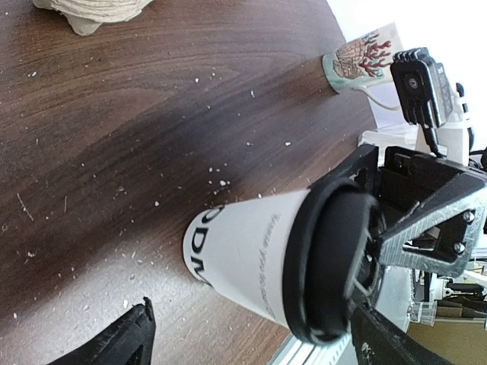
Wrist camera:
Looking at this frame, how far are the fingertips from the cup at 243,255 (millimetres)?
about 40 millimetres
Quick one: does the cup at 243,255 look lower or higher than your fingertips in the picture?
higher
